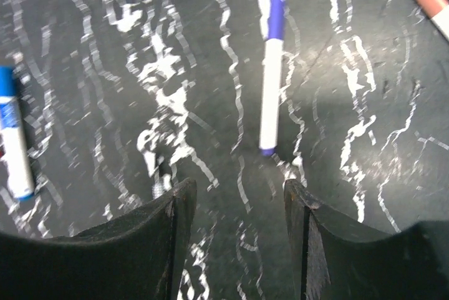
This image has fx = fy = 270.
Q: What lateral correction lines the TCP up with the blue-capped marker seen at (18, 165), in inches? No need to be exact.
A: It's 10 inches to the left.
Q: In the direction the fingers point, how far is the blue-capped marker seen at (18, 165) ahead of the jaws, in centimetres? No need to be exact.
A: Looks like 10 centimetres.
